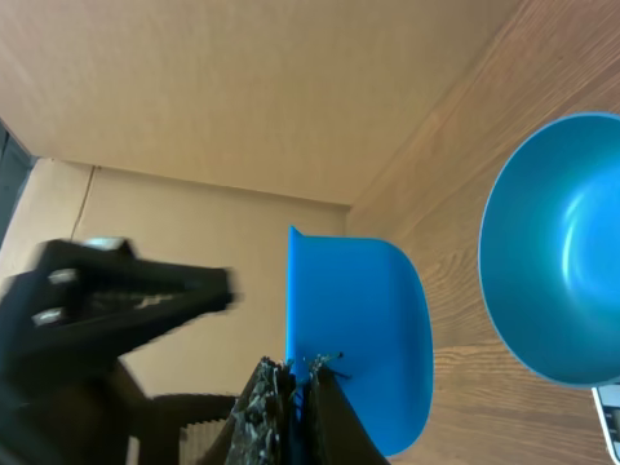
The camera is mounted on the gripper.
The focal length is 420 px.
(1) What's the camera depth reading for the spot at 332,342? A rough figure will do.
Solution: 11 cm
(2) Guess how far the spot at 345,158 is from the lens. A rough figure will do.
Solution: 80 cm
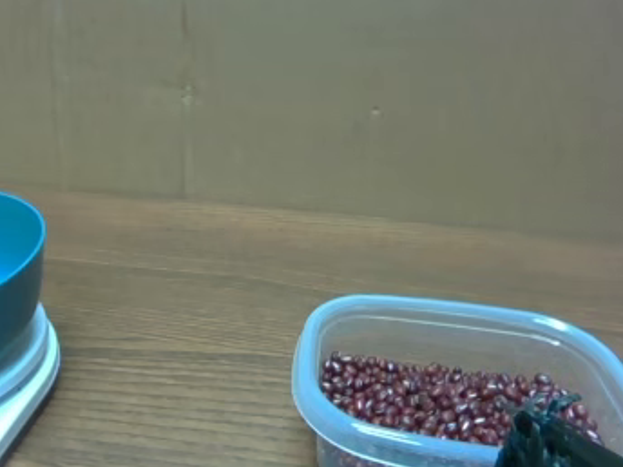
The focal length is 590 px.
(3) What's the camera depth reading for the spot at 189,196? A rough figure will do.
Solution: 63 cm
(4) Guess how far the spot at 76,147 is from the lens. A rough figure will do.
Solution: 62 cm
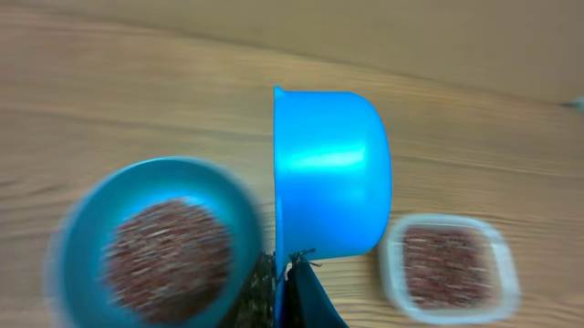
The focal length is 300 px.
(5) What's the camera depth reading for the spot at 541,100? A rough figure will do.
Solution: 61 cm
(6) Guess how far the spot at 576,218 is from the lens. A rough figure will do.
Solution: 51 cm
